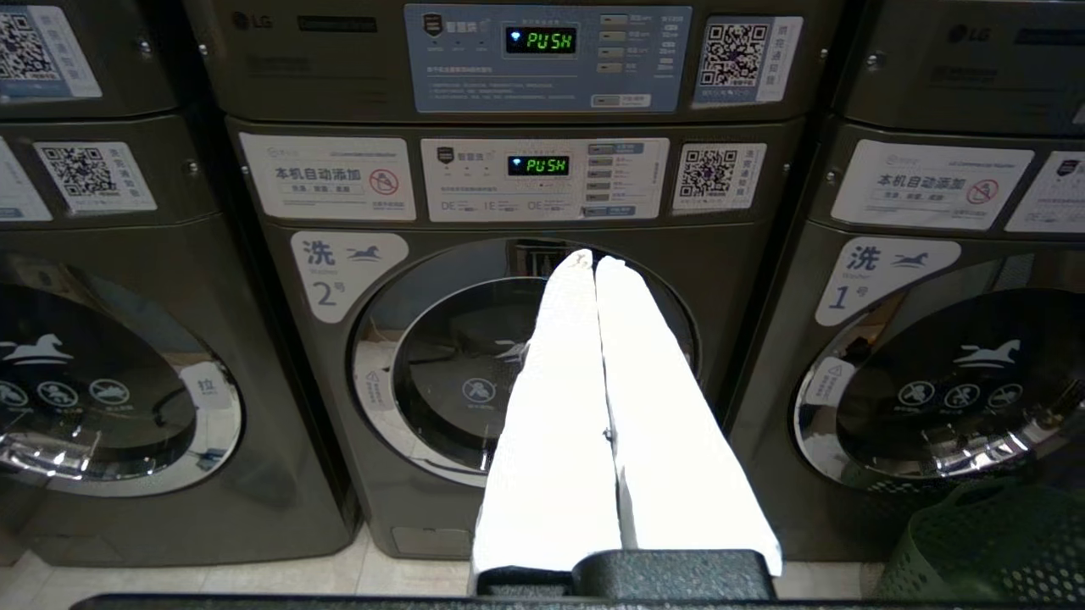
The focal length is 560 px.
Measured from the camera, the closer of the laundry basket and the washer at x=913, y=392 is the washer.
Measured in 3D, the distance from the sticker at x=917, y=185 to the grey power box at x=318, y=60 is 68.4 cm.
Of the grey power box at x=318, y=60 and the sticker at x=917, y=185, the camera is farther from the sticker.
The longest side of the sticker at x=917, y=185 is approximately 19.4 cm.
